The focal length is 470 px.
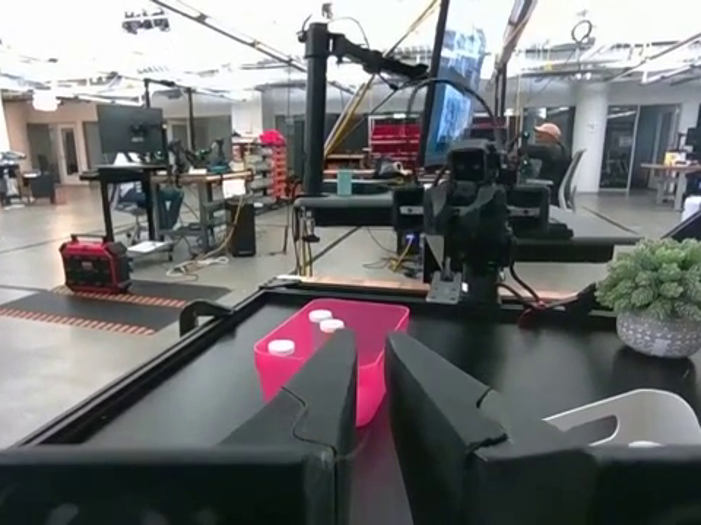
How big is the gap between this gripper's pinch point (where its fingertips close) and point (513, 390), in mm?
364

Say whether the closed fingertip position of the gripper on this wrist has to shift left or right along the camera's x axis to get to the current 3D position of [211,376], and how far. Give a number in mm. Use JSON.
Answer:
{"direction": "left", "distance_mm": 145}

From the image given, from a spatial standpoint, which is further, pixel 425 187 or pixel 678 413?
pixel 425 187

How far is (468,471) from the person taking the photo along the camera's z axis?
5.8 cm

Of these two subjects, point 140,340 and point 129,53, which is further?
point 129,53

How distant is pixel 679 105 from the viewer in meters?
4.109

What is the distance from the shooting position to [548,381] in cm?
44.0

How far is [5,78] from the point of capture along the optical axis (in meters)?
4.237

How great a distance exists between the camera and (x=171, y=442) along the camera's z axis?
373mm

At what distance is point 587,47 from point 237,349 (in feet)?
14.676

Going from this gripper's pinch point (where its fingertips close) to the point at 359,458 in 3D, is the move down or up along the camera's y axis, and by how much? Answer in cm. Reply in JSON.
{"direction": "down", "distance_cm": 12.7}

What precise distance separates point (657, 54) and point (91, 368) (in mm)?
4714

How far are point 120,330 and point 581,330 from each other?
2.414 m

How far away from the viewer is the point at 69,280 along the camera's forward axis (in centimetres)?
309.2

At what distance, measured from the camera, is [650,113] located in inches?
164.36

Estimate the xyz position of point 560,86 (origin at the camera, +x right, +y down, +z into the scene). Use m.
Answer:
(1.797, -1.515, 4.148)

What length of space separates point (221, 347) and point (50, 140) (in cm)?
505.0

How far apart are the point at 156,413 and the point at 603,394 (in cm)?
39.4

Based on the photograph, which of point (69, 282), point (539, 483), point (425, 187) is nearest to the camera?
point (539, 483)

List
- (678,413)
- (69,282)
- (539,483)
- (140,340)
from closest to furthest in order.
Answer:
1. (539,483)
2. (678,413)
3. (140,340)
4. (69,282)

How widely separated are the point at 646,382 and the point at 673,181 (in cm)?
434.9

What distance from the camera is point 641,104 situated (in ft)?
13.699

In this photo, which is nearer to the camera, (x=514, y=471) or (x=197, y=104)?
(x=514, y=471)

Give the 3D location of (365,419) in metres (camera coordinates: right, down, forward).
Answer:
(0.012, 0.133, 0.399)

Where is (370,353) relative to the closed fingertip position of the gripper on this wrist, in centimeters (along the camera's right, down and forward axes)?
(1.4, 7.1, 36.4)

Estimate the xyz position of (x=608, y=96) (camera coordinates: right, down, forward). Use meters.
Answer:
(2.238, -1.444, 4.209)

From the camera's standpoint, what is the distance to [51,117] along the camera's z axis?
174.71 inches
